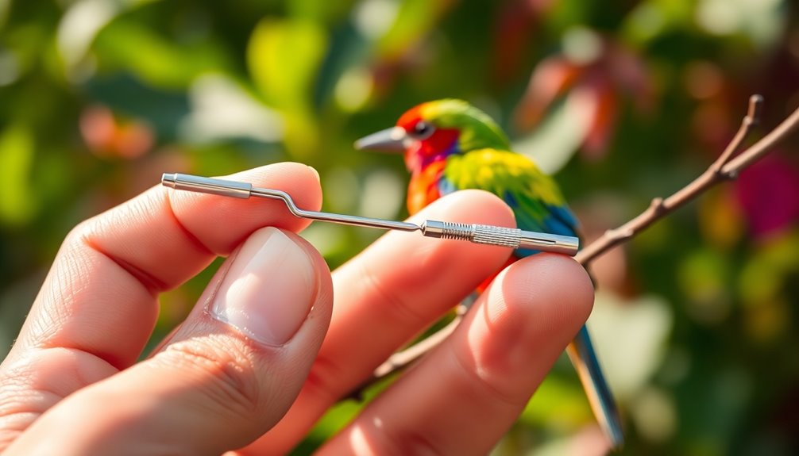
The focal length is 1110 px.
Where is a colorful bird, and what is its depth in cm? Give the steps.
Position in the image: (497, 171)
Edge pixels: (425, 105), (622, 444)
Apparent size = sqrt((622 - 425)**2 + (444 - 105)**2) = 392 px
Physical size ~ 14.5 cm
Distance = focal length * physical size / apparent size = 1110 * 14.5 / 392 = 41.1 cm
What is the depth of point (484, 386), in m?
0.361
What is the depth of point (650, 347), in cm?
51.8
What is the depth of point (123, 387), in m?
0.297
